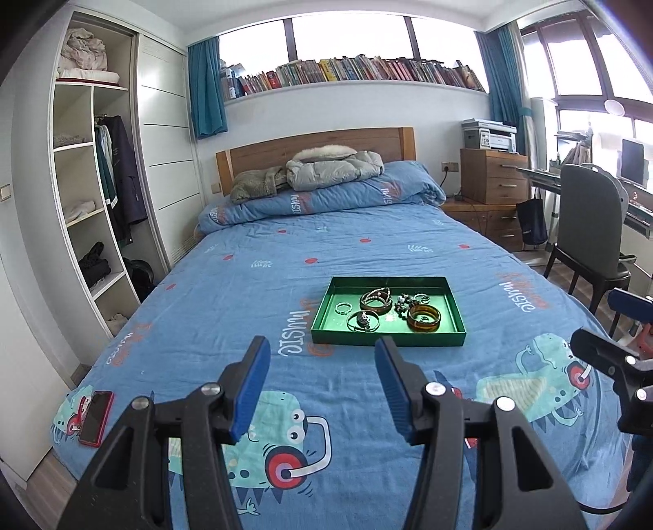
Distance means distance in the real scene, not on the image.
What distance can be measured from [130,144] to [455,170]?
245.7 cm

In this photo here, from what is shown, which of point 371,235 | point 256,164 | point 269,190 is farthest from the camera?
point 256,164

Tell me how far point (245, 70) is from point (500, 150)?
7.230 feet

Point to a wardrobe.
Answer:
(94, 195)

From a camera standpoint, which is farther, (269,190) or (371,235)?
(269,190)

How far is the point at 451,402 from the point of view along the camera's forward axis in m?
0.067

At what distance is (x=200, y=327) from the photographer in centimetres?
57.8

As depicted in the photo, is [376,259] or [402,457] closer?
[402,457]

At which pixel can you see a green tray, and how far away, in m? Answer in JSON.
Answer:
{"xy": [323, 330], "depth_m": 0.469}

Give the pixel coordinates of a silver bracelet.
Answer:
(362, 321)

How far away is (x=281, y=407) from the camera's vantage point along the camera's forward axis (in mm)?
364

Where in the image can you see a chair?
(588, 228)

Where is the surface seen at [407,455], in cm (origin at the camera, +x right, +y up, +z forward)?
(11.4, -24.7, 26.2)

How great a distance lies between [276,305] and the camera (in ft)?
2.058

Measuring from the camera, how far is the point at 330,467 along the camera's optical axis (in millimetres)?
268

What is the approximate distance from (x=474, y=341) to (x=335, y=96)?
1.919m

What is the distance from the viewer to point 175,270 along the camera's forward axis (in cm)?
100.0

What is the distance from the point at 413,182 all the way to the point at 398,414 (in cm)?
157.0

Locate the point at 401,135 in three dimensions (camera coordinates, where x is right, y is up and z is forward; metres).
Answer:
(0.606, 1.081, 1.659)

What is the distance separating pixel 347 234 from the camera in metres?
1.065

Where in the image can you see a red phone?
[96,418]

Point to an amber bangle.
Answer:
(425, 318)

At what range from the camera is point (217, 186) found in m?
1.899
